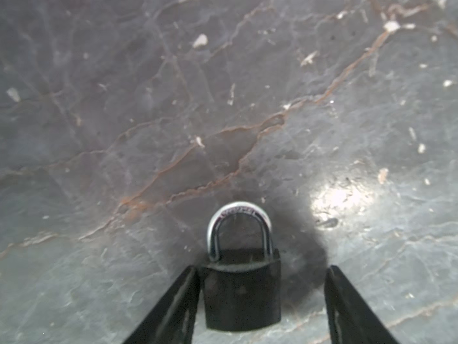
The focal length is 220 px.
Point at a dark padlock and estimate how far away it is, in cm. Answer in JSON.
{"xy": [240, 276], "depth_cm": 8.3}
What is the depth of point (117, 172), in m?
0.087
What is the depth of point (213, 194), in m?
0.091
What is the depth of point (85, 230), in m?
0.091
